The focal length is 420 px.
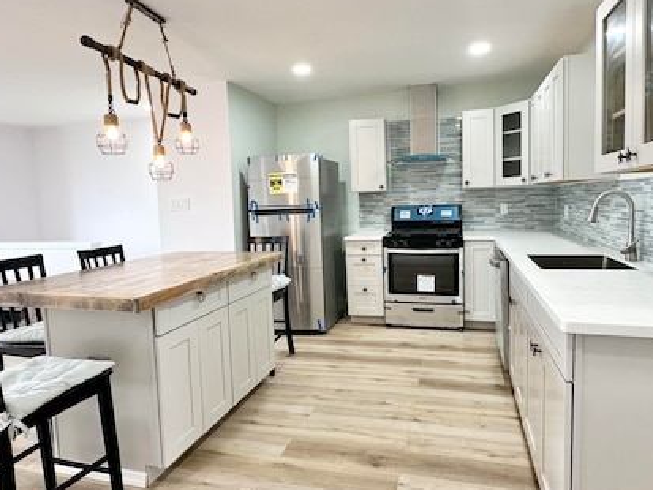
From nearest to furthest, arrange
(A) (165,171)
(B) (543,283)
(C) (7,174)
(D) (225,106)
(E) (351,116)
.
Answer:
1. (B) (543,283)
2. (A) (165,171)
3. (D) (225,106)
4. (E) (351,116)
5. (C) (7,174)

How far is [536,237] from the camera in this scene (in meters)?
3.42

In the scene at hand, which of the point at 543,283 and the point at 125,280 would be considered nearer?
the point at 543,283

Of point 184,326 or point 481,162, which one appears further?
point 481,162

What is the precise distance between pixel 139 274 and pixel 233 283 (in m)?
0.50

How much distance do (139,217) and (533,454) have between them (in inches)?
209

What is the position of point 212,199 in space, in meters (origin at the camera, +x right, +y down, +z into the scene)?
(-1.08, -0.44, 4.00)

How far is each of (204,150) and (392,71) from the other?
1900mm

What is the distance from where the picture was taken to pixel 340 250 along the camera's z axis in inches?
177

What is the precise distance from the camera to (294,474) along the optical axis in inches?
77.4

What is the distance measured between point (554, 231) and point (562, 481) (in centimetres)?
320

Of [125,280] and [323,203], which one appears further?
[323,203]

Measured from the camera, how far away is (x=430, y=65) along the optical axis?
358cm

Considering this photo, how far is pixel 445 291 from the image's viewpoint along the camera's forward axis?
12.6 ft

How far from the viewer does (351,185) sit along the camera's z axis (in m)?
4.57

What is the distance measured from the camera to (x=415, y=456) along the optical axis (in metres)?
2.07

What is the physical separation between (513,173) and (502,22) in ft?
4.75

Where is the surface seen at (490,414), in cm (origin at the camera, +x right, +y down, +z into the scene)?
(96, 98, 241)

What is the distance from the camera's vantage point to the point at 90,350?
75.8 inches

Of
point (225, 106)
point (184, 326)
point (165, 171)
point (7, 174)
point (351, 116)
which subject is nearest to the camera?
point (184, 326)

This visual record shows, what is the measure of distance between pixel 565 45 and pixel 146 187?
496 centimetres

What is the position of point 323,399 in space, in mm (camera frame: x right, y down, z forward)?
(-15, 987, 2691)

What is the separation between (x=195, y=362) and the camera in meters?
2.08
